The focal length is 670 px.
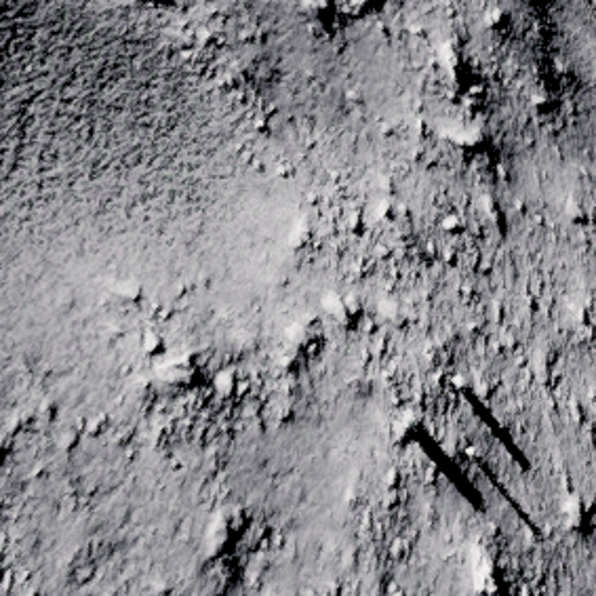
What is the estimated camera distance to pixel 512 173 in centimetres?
200

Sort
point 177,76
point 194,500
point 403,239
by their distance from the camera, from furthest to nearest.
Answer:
1. point 403,239
2. point 177,76
3. point 194,500

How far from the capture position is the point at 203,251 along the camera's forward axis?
1.29 metres

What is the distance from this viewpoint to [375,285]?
1.55 meters

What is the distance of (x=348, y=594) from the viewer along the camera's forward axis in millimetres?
1305

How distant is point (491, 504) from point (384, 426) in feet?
1.04

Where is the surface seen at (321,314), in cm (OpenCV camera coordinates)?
(4, 3, 143)

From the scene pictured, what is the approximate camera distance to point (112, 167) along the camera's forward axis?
1.21 meters

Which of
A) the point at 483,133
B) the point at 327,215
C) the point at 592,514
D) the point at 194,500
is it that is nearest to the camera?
the point at 194,500

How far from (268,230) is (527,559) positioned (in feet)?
2.90

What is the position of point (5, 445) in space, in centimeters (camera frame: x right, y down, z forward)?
(-43, 21, 99)

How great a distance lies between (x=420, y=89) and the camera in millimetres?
1850

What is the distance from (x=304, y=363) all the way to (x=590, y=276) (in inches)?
43.6

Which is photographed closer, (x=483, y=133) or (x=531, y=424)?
(x=531, y=424)

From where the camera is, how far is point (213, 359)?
125cm

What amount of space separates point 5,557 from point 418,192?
1.21 meters

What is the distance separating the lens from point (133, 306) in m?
1.17

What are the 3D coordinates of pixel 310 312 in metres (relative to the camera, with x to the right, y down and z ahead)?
(0.02, 0.02, 1.41)

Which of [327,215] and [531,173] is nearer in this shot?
[327,215]

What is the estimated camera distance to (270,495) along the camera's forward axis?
4.11ft

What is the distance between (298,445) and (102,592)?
43 cm

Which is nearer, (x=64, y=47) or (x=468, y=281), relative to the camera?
(x=64, y=47)

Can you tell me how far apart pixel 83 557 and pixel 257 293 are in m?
0.55
